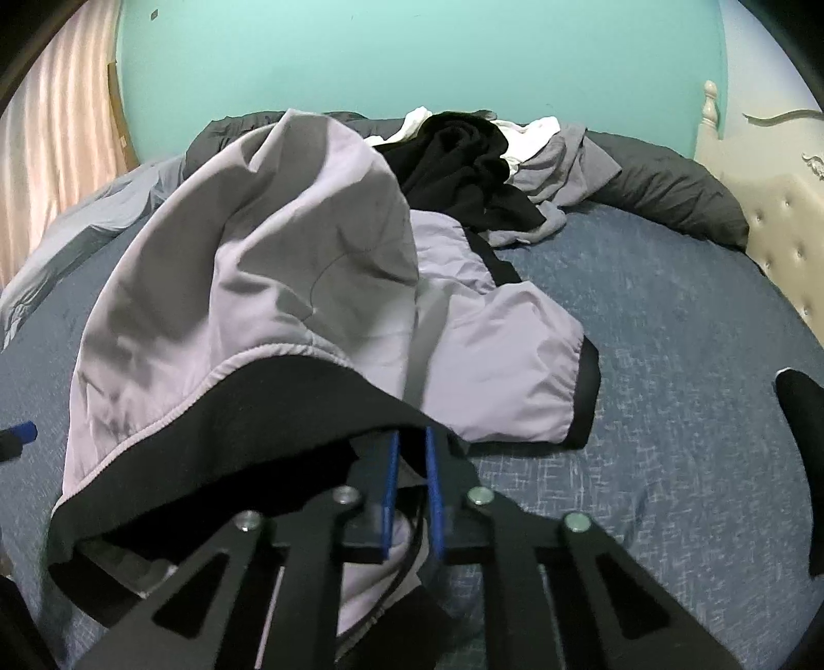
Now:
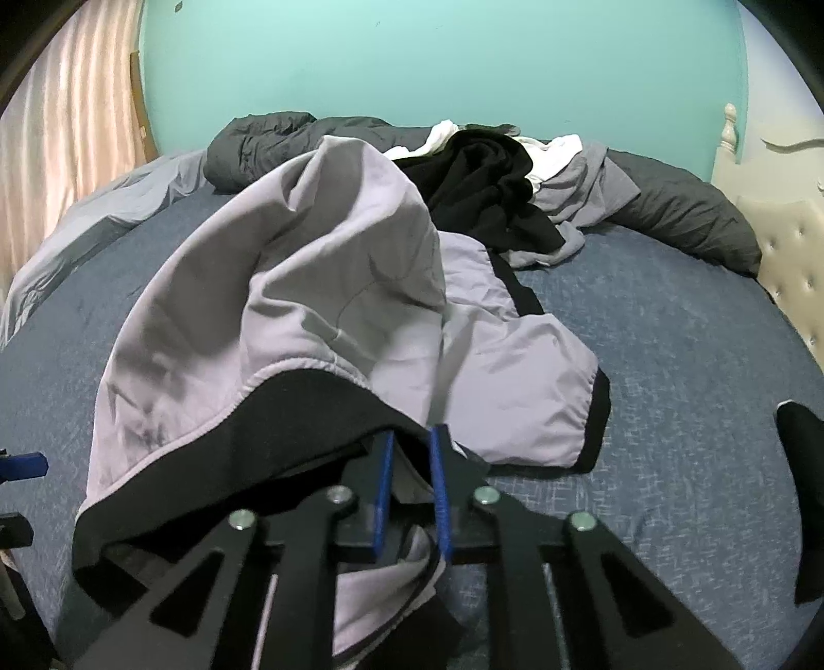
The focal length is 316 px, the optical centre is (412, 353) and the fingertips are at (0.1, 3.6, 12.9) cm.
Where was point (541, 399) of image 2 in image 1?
[522, 369]
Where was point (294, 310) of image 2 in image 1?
[267, 288]
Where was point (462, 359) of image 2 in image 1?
[439, 334]
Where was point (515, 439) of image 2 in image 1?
[496, 413]
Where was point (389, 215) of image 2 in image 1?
[356, 181]
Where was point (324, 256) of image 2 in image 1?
[292, 228]
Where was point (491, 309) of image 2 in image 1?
[467, 282]
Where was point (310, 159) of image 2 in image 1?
[272, 128]
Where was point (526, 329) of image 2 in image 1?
[503, 297]
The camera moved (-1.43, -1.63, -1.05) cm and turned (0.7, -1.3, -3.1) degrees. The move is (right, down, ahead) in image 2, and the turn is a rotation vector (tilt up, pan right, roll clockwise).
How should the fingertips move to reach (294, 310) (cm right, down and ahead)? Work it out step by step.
Same point in image 1: (267, 288)
Lens distortion: too large to triangulate
Estimated depth ≈ 14.4 cm
Right of the camera ≈ -5.7 cm
Down from the camera ≈ -2.1 cm
Offset = (right, down, depth) − fingertips = (-5.7, -2.1, 14.4) − (0.1, 3.6, 12.9) = (-5.8, -5.7, 1.5) cm
Would closing now pinch that exact spot? no
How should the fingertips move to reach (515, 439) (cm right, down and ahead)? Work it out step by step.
Same point in image 1: (496, 413)
Lens distortion: too large to triangulate
Estimated depth ≈ 21.0 cm
Right of the camera ≈ 7.3 cm
Down from the camera ≈ 6.1 cm
Offset = (right, down, depth) − fingertips = (7.3, 6.1, 21.0) − (0.1, 3.6, 12.9) = (7.2, 2.5, 8.1) cm
Would closing now pinch that exact spot? no
